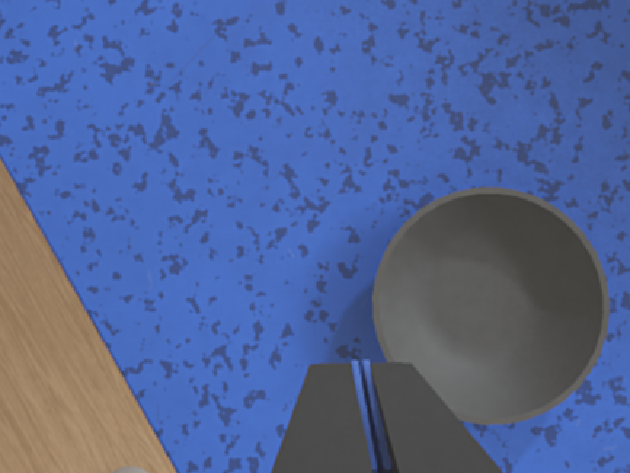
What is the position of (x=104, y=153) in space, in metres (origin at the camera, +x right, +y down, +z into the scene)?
(-0.110, -0.043, 0.376)

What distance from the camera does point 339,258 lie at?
38.0 cm

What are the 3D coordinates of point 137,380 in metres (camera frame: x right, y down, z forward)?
(-0.091, 0.073, 0.380)

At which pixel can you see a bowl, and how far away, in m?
[492,303], 0.378 m

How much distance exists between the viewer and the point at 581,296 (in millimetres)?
364

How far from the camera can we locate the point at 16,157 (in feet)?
1.230

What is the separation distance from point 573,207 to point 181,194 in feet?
0.664

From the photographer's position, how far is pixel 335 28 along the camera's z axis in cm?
37.6

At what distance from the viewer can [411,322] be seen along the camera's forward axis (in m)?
0.373

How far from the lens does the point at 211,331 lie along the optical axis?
1.246 feet

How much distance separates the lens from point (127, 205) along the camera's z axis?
0.377 metres

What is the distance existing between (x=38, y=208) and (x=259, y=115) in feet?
0.409

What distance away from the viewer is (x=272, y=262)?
37.9 cm
